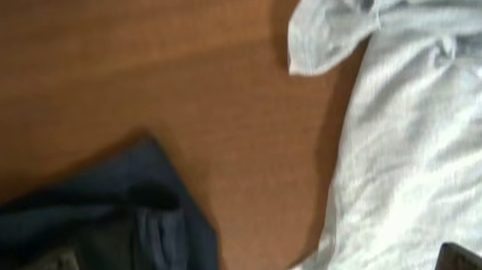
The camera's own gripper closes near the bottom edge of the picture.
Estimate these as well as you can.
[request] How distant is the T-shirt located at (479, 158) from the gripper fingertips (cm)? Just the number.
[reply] 26.3
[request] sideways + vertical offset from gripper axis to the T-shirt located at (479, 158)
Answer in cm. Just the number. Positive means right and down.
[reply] 17.4, 7.3
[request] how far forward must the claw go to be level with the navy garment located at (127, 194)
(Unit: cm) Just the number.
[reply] 20.4
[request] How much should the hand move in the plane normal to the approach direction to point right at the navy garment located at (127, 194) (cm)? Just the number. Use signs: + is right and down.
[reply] -12.1, 12.3
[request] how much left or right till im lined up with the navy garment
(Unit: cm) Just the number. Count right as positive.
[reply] -12.1
